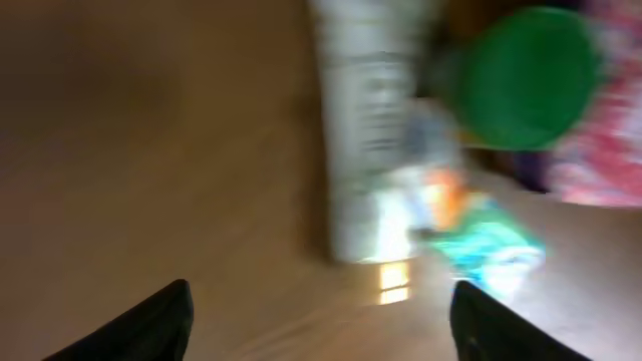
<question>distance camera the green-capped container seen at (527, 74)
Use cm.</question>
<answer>15.3 centimetres</answer>
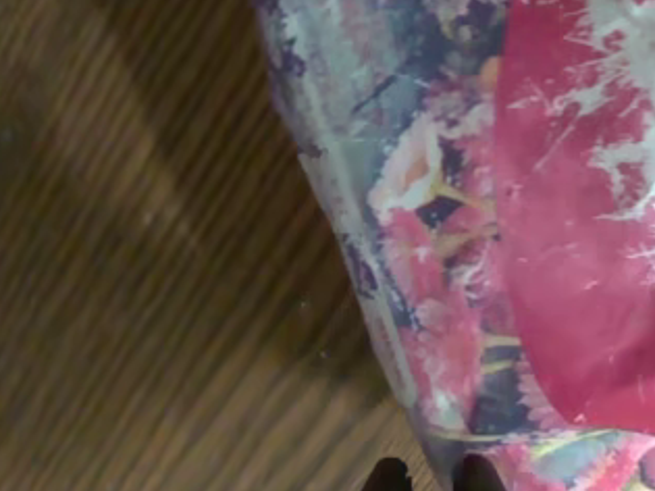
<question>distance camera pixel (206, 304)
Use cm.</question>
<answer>13.9 centimetres</answer>
